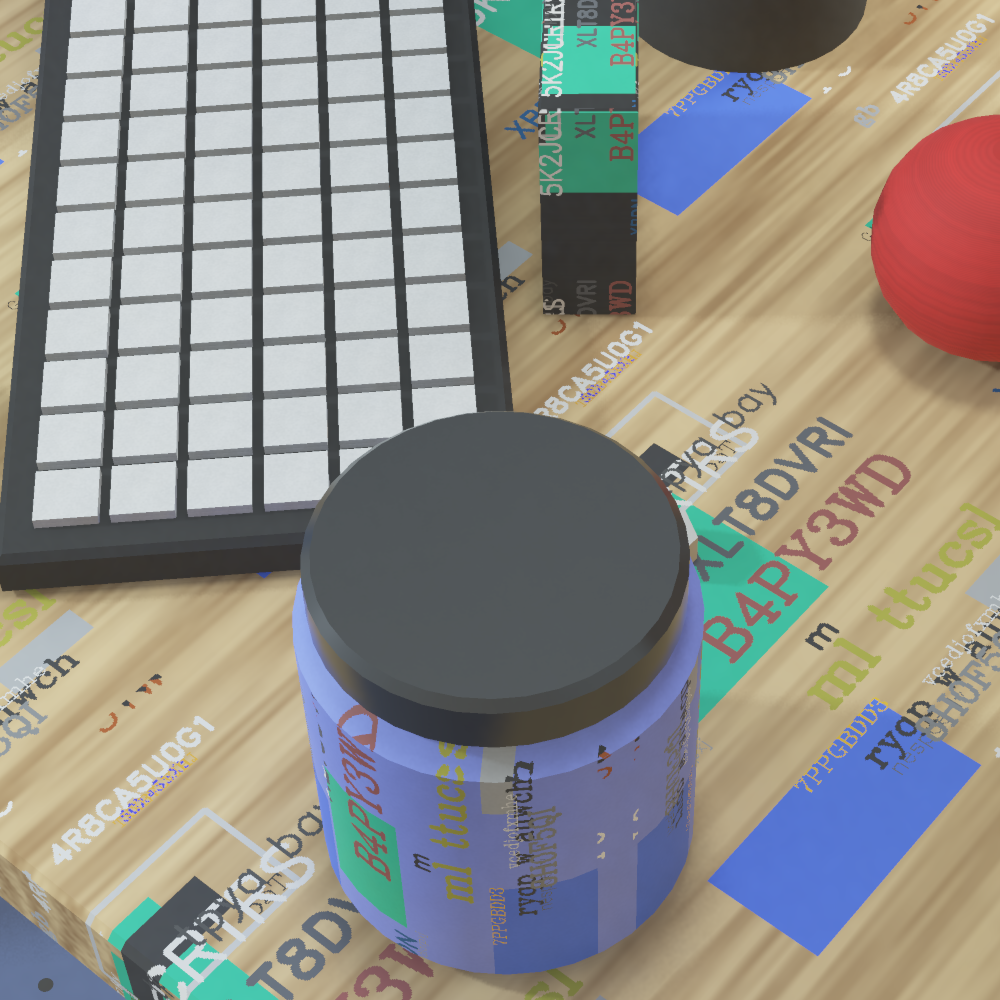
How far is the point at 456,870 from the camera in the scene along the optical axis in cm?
48.9

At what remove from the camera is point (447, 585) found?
1.540 feet

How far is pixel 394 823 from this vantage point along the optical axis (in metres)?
0.48

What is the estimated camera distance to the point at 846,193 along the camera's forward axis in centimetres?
68.4

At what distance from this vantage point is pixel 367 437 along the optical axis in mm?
607

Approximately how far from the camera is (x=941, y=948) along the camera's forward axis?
52.6 centimetres

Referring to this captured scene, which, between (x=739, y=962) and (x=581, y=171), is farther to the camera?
(x=581, y=171)

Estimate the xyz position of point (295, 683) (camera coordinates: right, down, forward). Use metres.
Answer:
(-0.049, 0.044, 0.579)

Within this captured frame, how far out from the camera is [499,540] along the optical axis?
0.48m

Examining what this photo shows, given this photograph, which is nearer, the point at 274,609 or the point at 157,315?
the point at 274,609

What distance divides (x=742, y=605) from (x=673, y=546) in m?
0.12

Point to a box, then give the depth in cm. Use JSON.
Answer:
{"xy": [589, 155], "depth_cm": 61.2}

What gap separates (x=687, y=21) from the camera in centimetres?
71.2

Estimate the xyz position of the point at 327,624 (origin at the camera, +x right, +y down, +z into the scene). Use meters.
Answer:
(-0.033, 0.024, 0.464)

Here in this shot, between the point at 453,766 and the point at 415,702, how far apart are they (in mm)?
18

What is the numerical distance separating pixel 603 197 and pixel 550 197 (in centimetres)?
1.4

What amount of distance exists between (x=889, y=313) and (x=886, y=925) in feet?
0.62

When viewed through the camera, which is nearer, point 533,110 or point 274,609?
point 274,609
